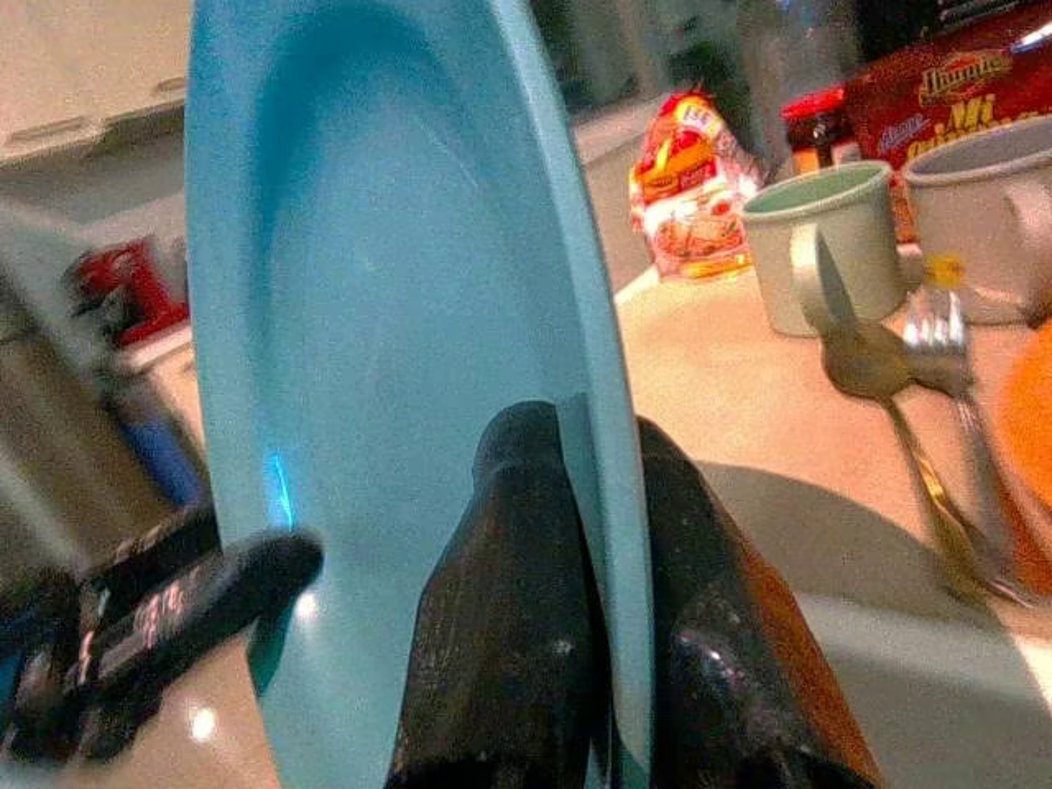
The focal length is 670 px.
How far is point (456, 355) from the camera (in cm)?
12.4
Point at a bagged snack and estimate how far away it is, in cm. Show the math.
Pixel: (692, 179)
Edge pixels: (696, 91), (696, 276)
Size in pixels = 276 - 91 = 185 px
Real size ~ 15.6 cm
Depth = focal length * real size / size in pixels = 670 * 15.6 / 185 = 56.5 cm
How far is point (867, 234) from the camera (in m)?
0.351
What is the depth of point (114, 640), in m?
0.207
